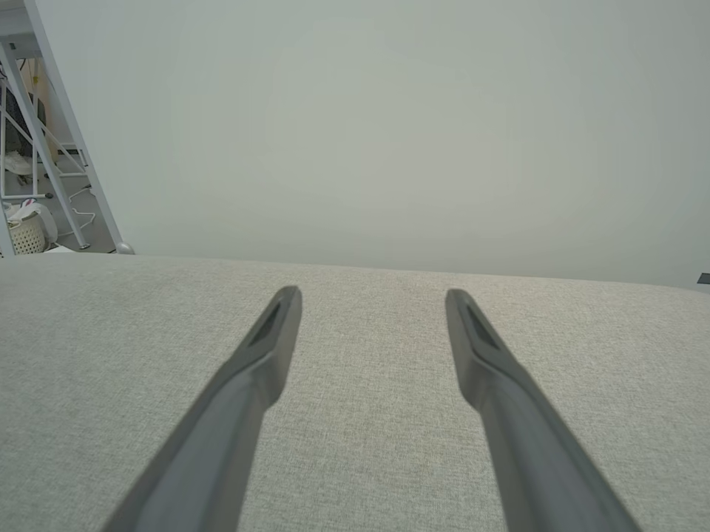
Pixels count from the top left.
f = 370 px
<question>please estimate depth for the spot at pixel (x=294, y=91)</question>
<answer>53.3 cm.</answer>
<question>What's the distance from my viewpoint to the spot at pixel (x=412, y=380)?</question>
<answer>27.3 cm.</answer>
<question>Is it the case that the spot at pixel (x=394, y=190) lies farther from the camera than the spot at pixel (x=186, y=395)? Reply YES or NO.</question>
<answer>YES.</answer>
